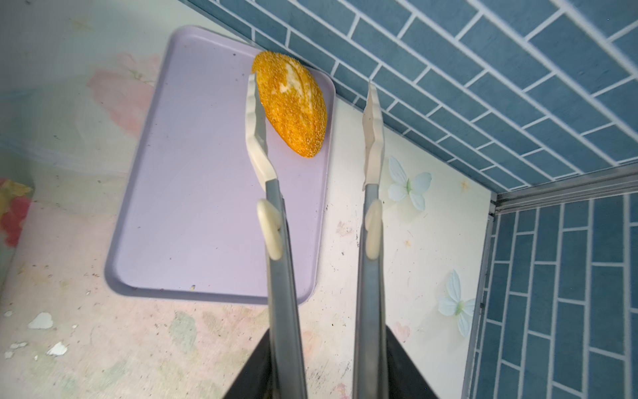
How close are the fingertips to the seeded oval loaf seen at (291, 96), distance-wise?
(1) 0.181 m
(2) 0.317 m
(2)
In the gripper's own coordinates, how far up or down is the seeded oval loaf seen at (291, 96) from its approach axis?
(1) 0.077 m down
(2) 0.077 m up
(2)
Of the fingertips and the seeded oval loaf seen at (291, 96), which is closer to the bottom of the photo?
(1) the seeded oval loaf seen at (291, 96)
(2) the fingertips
(2)
